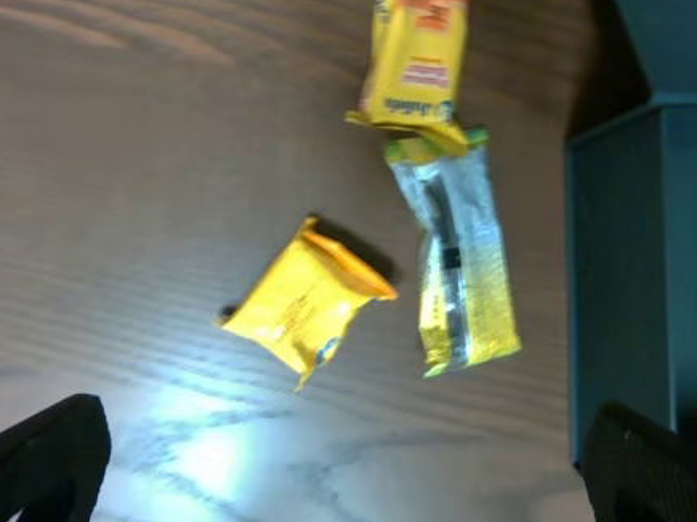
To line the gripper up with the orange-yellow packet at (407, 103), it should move 32 mm to the right and 20 mm up.
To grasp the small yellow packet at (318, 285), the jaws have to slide left.
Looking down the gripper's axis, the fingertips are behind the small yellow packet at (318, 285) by 150 mm.
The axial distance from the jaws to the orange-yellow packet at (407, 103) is 189 mm.
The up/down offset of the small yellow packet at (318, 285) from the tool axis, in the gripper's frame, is 61 mm down.
